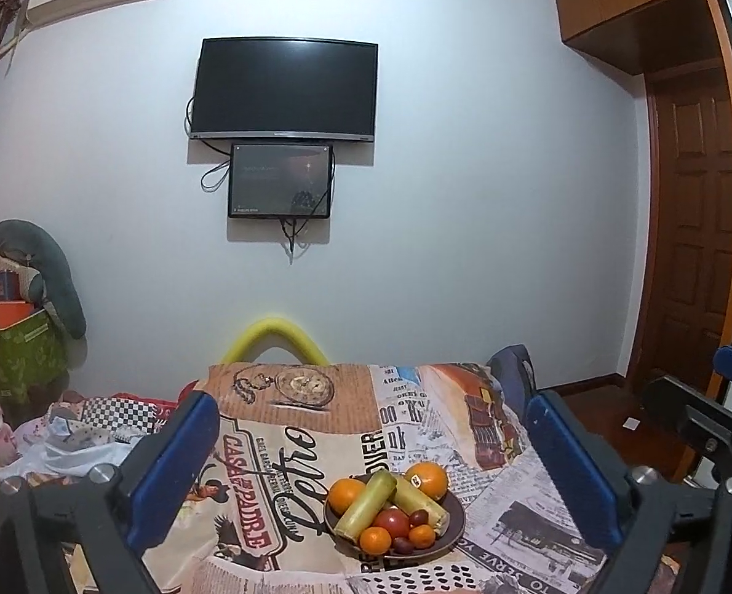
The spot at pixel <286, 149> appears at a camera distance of 52.4 inches.
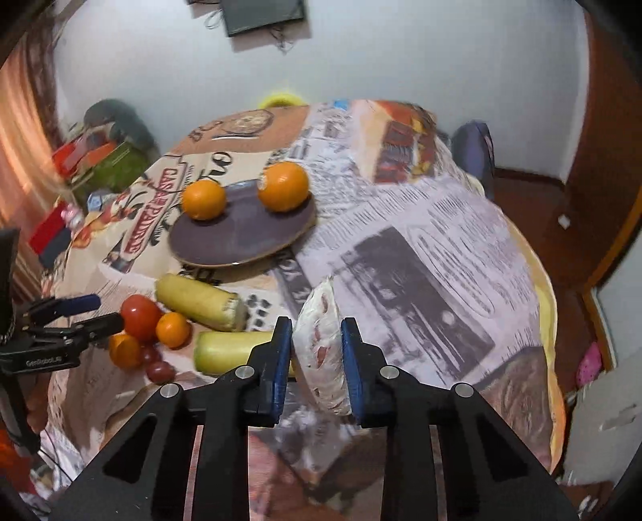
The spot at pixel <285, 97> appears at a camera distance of 43.0 inches.
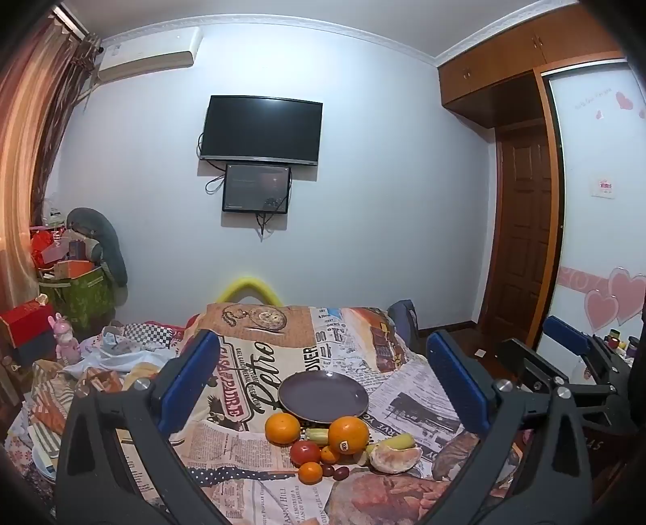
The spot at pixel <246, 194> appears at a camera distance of 53.8 inches.
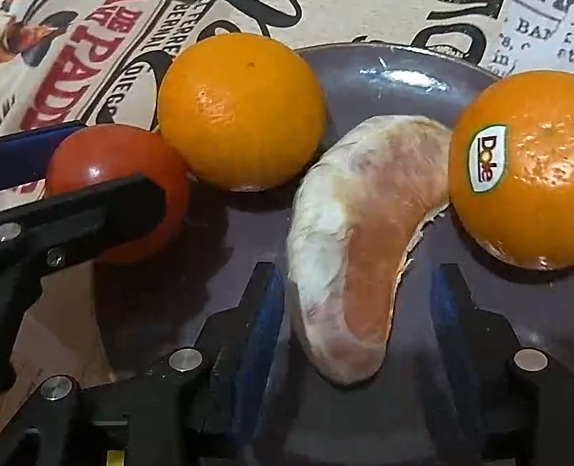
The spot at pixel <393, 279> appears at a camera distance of 5.6 inches.
